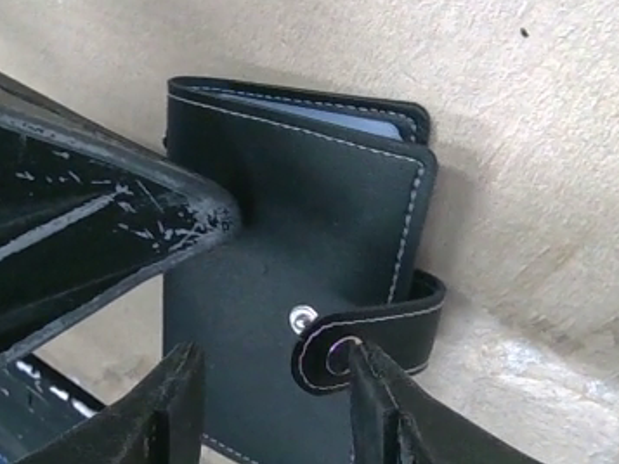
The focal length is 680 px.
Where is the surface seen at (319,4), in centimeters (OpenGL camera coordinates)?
(0.2, 5.6, -17.4)

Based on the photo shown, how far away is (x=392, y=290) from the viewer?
16.3 centimetres

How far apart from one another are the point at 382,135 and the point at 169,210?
0.174ft

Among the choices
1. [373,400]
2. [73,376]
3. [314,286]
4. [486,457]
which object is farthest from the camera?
[73,376]

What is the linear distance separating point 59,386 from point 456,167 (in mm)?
186

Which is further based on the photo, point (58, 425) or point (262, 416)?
point (58, 425)

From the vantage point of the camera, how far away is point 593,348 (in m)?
0.163

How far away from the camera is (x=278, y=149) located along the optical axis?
0.560ft

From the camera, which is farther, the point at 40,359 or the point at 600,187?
the point at 40,359

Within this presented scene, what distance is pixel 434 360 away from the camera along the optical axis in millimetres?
185

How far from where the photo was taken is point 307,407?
0.607ft

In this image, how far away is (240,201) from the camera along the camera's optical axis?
18.1 cm

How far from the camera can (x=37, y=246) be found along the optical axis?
0.146m

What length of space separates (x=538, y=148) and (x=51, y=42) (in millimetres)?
155

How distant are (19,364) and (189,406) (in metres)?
0.188

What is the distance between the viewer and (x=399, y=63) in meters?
0.168

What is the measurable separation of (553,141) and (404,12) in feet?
0.149

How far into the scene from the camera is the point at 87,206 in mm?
149

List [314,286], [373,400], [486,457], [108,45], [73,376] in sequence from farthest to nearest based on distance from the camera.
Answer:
[73,376], [108,45], [314,286], [373,400], [486,457]

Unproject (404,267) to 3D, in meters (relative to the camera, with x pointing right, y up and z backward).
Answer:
(0.022, -0.009, -0.162)

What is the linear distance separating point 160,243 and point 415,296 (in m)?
0.065

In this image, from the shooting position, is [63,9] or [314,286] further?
[63,9]

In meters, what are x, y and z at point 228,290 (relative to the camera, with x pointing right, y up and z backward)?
(-0.023, -0.017, -0.192)
